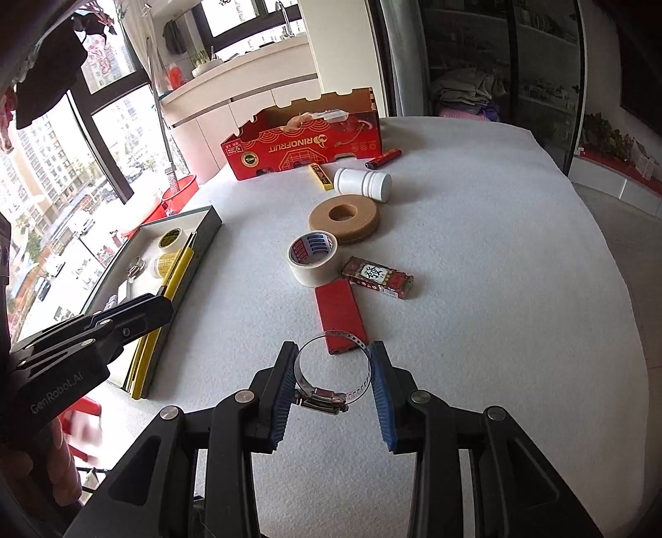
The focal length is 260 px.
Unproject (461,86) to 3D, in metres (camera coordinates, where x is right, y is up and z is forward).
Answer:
(0.536, 0.825, 0.730)

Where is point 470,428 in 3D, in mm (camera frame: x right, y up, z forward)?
(45, -47, 65)

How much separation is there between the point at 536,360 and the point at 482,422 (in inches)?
6.02

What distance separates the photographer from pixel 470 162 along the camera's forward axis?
34.6cm

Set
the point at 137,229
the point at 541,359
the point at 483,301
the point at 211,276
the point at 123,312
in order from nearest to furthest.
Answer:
the point at 123,312
the point at 541,359
the point at 483,301
the point at 211,276
the point at 137,229

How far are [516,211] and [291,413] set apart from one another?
34.2 cm

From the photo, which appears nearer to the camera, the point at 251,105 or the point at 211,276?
the point at 211,276

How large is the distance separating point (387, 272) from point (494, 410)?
0.174 metres

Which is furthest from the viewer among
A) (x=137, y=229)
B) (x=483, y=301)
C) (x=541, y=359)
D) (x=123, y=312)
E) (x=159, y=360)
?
(x=137, y=229)

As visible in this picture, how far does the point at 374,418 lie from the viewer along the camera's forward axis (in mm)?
166

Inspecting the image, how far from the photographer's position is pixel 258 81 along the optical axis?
93.5 cm

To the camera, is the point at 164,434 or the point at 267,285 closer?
the point at 164,434

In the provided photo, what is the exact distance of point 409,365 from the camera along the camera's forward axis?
0.185 metres

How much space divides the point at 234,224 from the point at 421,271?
275 mm

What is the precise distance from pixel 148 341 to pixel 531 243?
36.8 cm

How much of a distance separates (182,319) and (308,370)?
0.563 ft

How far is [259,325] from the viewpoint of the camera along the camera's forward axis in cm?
23.6

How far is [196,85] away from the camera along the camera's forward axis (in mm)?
954

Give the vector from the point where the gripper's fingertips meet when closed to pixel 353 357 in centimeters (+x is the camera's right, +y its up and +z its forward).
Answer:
(1.5, -2.3, 7.0)

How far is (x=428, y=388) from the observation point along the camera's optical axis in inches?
6.71

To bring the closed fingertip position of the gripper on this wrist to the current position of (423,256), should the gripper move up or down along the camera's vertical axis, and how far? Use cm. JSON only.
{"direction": "up", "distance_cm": 6.4}

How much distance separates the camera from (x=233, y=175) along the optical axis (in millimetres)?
484

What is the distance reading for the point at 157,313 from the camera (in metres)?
0.126

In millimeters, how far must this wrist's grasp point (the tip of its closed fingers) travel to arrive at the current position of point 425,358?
93

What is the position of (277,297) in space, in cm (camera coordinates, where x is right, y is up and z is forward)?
(-5.7, -1.4, 25.3)

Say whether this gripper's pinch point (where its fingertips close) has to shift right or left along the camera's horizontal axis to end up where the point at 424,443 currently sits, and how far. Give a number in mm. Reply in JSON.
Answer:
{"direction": "right", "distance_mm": 24}

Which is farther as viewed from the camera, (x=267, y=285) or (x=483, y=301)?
(x=267, y=285)
